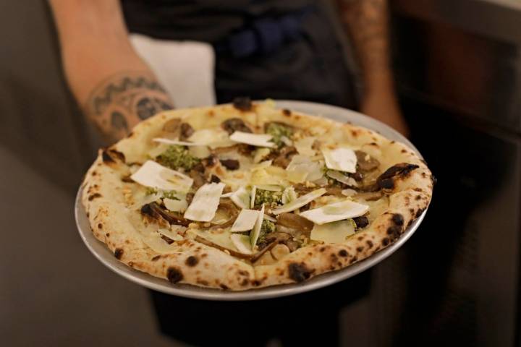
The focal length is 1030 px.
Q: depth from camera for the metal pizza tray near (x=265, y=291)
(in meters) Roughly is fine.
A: About 0.84 m.
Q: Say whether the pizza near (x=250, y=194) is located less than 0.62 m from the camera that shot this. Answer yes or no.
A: No.
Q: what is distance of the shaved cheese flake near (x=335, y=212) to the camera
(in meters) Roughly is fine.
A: About 0.92 m.
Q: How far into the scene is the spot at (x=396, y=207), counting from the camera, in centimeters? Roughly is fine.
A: About 91 cm.
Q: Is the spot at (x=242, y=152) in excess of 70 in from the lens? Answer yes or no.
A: No.
